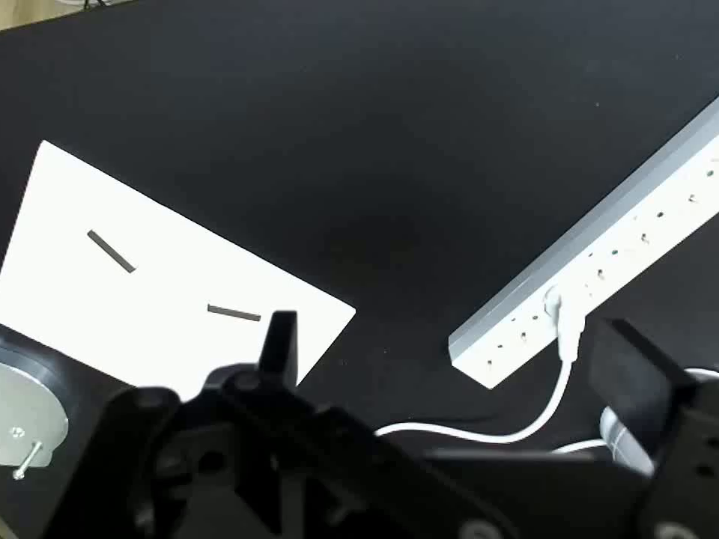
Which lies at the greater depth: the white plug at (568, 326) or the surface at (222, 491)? the white plug at (568, 326)
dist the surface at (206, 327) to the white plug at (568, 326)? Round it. about 33 centimeters
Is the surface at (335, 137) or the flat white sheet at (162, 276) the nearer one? the surface at (335, 137)
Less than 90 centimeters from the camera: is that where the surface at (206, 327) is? yes
